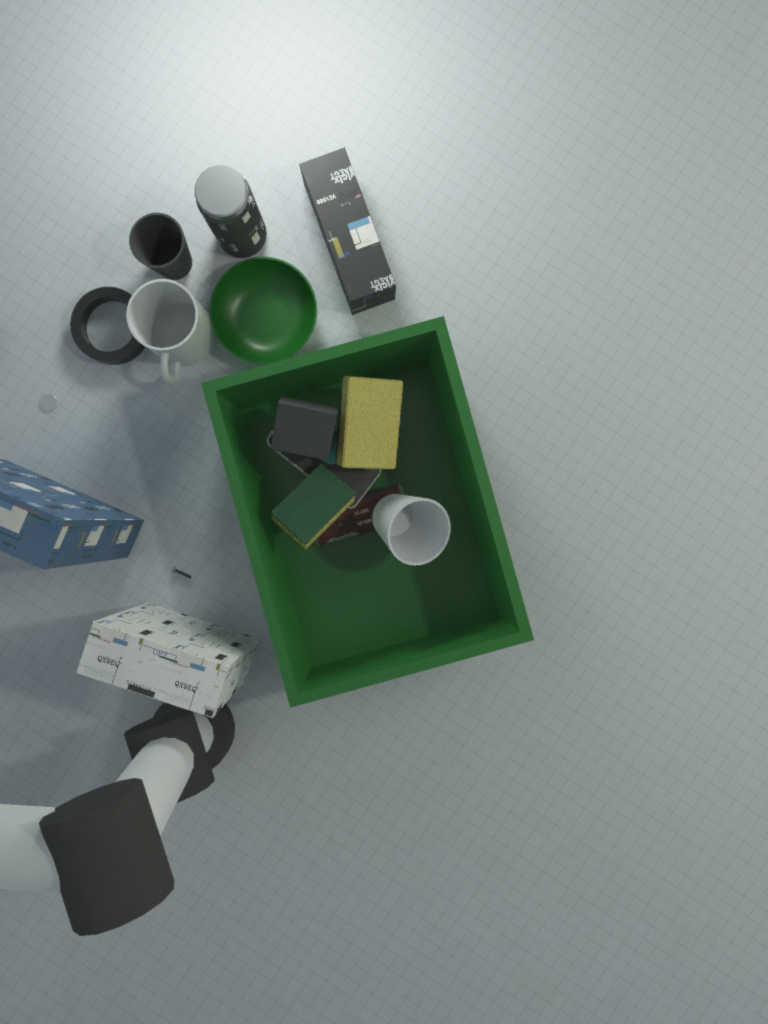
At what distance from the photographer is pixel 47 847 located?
0.640 meters

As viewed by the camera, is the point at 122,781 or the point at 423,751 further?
the point at 423,751

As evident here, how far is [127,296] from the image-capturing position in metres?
1.084

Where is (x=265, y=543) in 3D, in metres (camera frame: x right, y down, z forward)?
(-0.150, 0.040, 0.997)

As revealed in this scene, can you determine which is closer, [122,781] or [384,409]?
[122,781]

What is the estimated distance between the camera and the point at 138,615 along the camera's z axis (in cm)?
100.1

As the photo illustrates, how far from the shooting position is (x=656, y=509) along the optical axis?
3.624ft

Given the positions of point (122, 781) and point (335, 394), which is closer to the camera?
point (122, 781)

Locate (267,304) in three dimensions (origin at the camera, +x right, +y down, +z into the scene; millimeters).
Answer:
(-163, -291, 1104)

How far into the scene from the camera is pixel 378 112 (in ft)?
3.647

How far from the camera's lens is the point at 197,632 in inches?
39.91

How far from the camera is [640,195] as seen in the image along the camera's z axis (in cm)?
111.0

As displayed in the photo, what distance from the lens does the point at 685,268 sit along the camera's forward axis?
43.65 inches

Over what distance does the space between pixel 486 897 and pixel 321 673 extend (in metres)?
0.403

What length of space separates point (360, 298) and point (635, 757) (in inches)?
28.95

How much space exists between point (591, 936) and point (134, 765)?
0.697 m

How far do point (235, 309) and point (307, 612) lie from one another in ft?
1.428
